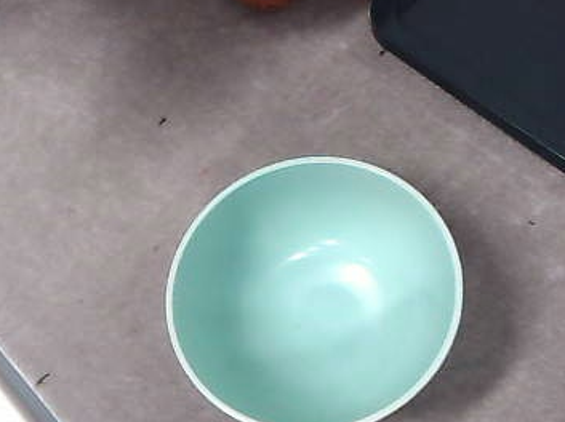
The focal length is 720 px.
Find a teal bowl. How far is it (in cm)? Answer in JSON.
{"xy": [312, 290], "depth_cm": 34.8}
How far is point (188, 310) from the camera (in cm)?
31.8
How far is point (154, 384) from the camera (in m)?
0.361
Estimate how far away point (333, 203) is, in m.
0.329
